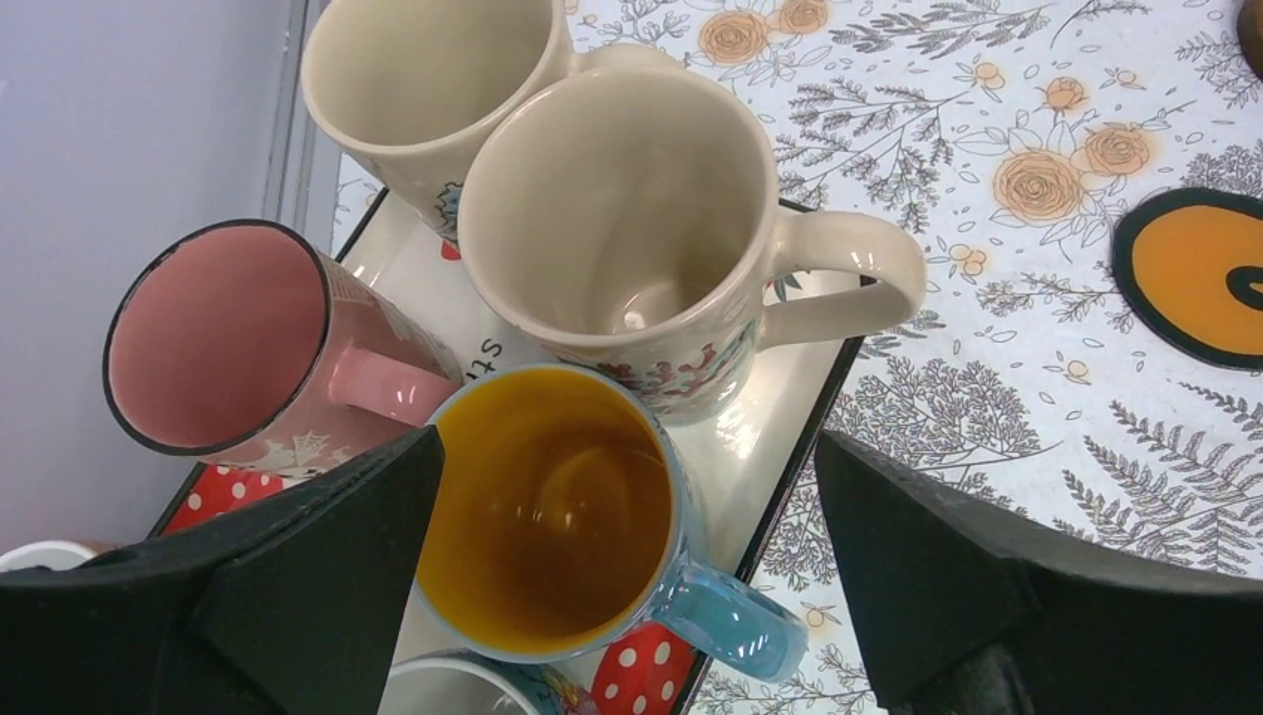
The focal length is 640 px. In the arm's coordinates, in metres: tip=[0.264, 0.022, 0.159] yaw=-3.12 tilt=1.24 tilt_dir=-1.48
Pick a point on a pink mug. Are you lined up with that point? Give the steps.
Pink mug: pixel (274, 371)
Where the gripper would land if lowered straight down: (690, 520)
Gap right in the image ≈ -0.163 m
Gap up in the image ≈ 0.055 m
Image right, in the arm's axes = (cos(yaw), sin(yaw)) = (cos(-3.12), sin(-3.12)) = (-1.000, -0.022)
Image up, in the arm's axes = (-sin(yaw), cos(yaw)) = (0.022, -1.000)
Move = gap right × image right + gap up × image up = -0.163 × (-1.000, -0.022) + 0.055 × (0.022, -1.000) = (0.164, -0.051) m
New position = tip + move = (0.264, 0.022) + (0.164, -0.051) = (0.428, -0.029) m
Distance to move = √(0.164² + (-0.051)²) = 0.172 m
Lined up (within 0.02 m)? 0.172 ≥ 0.02, so no
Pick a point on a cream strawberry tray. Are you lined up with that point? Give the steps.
Cream strawberry tray: pixel (751, 446)
Where the gripper would land if lowered straight down: (690, 520)
Gap right in the image ≈ 0.029 m
Gap up in the image ≈ 0.032 m
Image right, in the arm's axes = (cos(yaw), sin(yaw)) = (cos(-3.12), sin(-3.12)) = (-1.000, -0.022)
Image up, in the arm's axes = (-sin(yaw), cos(yaw)) = (0.022, -1.000)
Move = gap right × image right + gap up × image up = 0.029 × (-1.000, -0.022) + 0.032 × (0.022, -1.000) = (-0.028, -0.033) m
New position = tip + move = (0.264, 0.022) + (-0.028, -0.033) = (0.236, -0.011) m
Distance to move = √((-0.028)² + (-0.033)²) = 0.043 m
Lined up (within 0.02 m)? 0.043 ≥ 0.02, so no
